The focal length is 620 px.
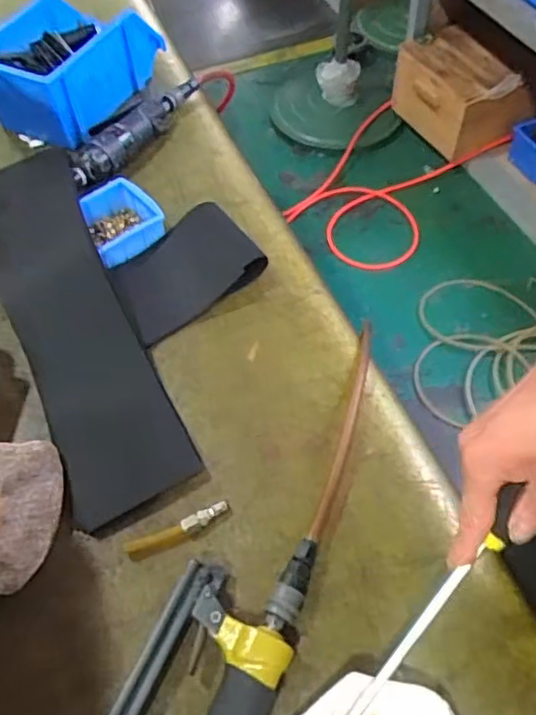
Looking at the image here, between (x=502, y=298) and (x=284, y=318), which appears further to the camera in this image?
(x=502, y=298)

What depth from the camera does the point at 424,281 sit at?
64.28 inches

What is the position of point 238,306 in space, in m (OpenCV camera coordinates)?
(-0.032, -0.057, 0.681)

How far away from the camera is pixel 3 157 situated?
832mm

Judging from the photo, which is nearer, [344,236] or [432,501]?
[432,501]

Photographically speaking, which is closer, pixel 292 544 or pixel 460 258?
pixel 292 544

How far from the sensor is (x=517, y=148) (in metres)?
1.756

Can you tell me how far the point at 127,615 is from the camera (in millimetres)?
506

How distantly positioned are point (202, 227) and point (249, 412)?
0.792ft

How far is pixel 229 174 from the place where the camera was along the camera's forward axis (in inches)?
31.64

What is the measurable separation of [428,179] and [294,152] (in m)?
0.410

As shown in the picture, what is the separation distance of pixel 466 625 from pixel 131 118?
0.696 metres

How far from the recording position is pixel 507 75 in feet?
5.397

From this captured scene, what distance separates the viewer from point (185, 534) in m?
0.539

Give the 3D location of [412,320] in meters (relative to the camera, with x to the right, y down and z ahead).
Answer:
(0.365, -0.094, 1.570)

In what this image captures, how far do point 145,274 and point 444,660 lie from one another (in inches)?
18.52

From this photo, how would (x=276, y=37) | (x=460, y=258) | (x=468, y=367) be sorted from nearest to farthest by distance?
1. (x=468, y=367)
2. (x=460, y=258)
3. (x=276, y=37)

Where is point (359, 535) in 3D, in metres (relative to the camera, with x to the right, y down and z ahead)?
(0.079, 0.153, 0.538)

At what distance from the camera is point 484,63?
1.680 metres

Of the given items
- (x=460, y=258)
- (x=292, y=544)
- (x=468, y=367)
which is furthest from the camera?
(x=460, y=258)

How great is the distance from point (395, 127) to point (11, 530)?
5.528 ft

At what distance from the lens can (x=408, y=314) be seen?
1.573 m

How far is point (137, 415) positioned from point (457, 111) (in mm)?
1473
